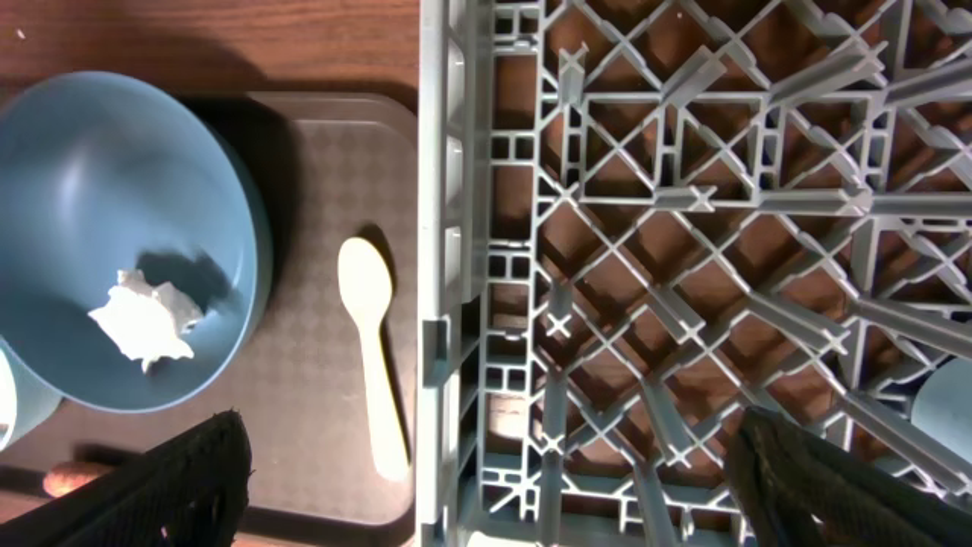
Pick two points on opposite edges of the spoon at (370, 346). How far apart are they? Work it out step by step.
Real size ≈ 15.8 cm
Edges: (360, 238), (383, 476)
Size in pixels = √((383 − 360)² + (476 − 238)²) = 239 px
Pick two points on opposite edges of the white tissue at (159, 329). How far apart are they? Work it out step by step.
Real size ≈ 6.4 cm
Edges: (114, 288), (191, 357)
Size in pixels = √((191 − 114)² + (357 − 288)²) = 103 px
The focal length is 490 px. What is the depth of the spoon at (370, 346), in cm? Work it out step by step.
Depth = focal length × real size ÷ size in pixels = 490 × 15.8 ÷ 239 = 32.4 cm
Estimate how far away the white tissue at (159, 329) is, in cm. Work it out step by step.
Depth = focal length × real size ÷ size in pixels = 490 × 6.4 ÷ 103 = 30.4 cm
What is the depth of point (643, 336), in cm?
29.0
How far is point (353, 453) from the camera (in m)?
0.333
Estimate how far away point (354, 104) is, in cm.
29.5
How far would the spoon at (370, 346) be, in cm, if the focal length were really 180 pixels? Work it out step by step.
Depth = focal length × real size ÷ size in pixels = 180 × 15.8 ÷ 239 = 11.9 cm
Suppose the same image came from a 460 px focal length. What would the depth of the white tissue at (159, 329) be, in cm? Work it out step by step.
Depth = focal length × real size ÷ size in pixels = 460 × 6.4 ÷ 103 = 28.6 cm
